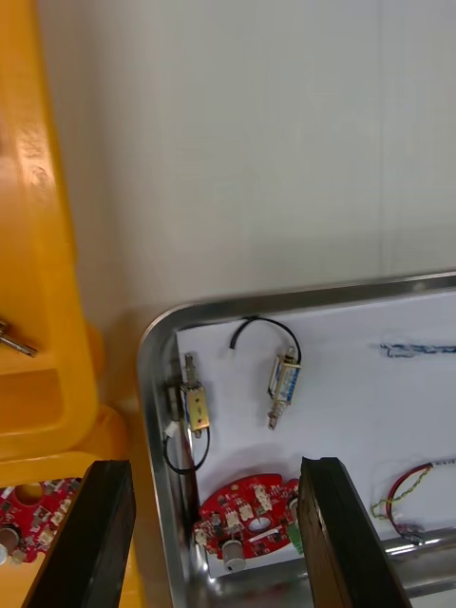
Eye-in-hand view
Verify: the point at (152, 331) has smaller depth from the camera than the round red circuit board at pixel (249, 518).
Yes
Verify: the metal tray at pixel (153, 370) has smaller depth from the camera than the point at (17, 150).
No
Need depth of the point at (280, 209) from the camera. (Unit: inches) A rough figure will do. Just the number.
10
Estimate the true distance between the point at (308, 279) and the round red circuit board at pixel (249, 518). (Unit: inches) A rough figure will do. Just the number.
7
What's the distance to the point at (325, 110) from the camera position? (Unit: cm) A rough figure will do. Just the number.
23
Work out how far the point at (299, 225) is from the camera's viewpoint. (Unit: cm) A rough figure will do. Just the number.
25
